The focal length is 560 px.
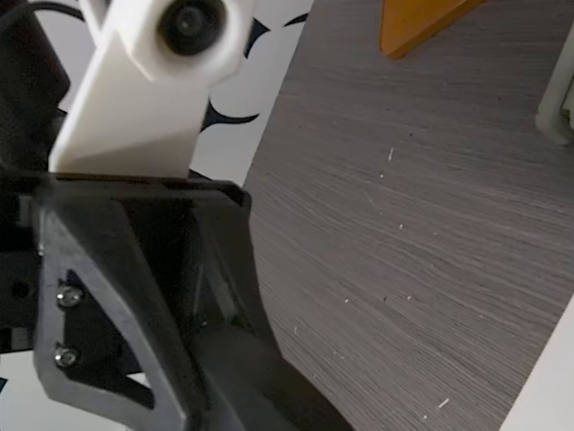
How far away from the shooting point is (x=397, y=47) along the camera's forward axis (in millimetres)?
509

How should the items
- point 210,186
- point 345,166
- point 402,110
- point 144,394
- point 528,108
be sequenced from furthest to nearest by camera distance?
point 345,166, point 402,110, point 528,108, point 210,186, point 144,394

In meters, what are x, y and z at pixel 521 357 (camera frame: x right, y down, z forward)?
(0.135, 0.078, 0.321)

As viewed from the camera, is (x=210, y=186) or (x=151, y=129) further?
(x=210, y=186)

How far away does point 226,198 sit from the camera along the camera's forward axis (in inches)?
8.11

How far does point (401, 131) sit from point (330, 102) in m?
0.126

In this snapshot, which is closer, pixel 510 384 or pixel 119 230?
pixel 119 230

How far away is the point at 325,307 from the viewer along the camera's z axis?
48.6cm

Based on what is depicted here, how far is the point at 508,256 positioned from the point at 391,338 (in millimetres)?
102

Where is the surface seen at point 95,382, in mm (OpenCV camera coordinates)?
(-60, 49, 165)

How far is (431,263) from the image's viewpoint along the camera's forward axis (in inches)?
15.97

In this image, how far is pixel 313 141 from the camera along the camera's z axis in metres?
0.591

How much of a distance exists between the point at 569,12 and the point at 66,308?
1.175 feet

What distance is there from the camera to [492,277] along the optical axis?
0.358m

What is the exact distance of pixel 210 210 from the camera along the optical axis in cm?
19.4

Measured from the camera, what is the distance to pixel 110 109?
0.589ft

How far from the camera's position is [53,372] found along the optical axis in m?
0.174

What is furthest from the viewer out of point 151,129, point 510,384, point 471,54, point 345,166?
point 345,166

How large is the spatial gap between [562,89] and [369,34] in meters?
0.264

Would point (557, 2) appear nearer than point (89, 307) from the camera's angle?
No

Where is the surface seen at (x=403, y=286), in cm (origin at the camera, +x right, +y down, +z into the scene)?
(8.6, 5.2, 41.8)

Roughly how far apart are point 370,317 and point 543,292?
5.56 inches

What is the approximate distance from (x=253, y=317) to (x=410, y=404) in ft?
0.808
